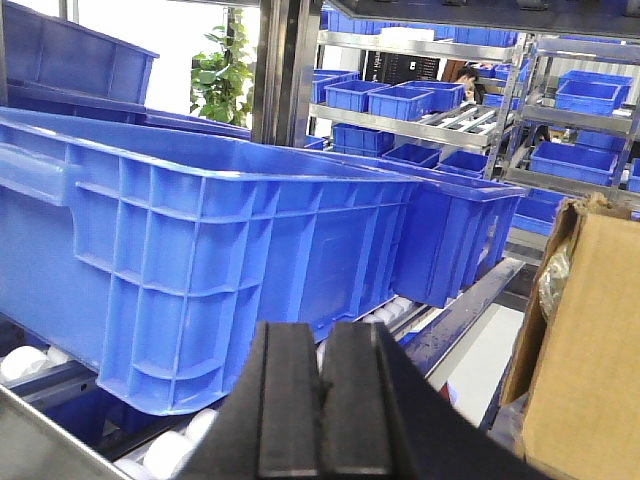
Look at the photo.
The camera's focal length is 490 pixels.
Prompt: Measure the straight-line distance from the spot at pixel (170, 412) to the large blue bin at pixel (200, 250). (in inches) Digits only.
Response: 4.2

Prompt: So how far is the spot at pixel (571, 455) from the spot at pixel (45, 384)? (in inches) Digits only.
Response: 14.4

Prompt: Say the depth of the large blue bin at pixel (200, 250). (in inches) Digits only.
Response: 12.1

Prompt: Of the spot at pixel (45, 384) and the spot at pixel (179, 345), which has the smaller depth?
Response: spot at pixel (179, 345)

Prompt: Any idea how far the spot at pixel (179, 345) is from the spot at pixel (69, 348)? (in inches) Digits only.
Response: 4.3

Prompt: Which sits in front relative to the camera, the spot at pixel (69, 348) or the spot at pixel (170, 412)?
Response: spot at pixel (170, 412)

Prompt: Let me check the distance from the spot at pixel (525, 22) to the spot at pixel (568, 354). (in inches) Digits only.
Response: 29.1

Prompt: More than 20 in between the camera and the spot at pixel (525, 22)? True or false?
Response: True

